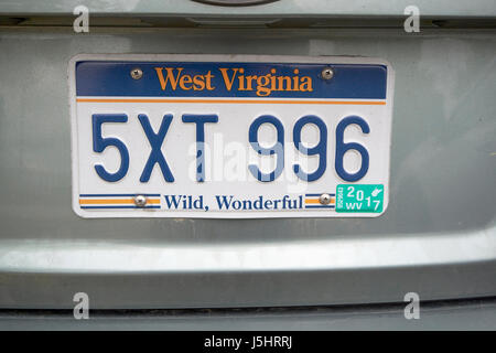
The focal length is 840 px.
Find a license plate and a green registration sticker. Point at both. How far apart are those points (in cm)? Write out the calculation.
License plate: pixel (229, 137), depth ≈ 79.7 cm
Green registration sticker: pixel (359, 198), depth ≈ 81.8 cm
Gap across the image ≈ 14.0 cm
Depth gap = 81.8 - 79.7 = 2.1 cm
Distance = √(gap across the image² + depth gap²) = √(14.0² + 2.1²) = 14.2 cm
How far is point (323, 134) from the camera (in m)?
0.799
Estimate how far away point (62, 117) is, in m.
0.790
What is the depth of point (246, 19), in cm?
75.2
